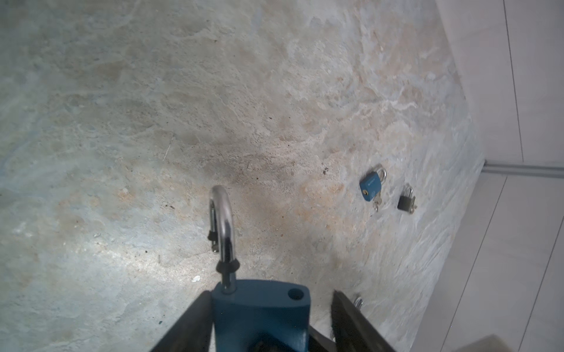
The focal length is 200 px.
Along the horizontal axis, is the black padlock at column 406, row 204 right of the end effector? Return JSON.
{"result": true}

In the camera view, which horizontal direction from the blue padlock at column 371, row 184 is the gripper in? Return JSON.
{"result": "left"}

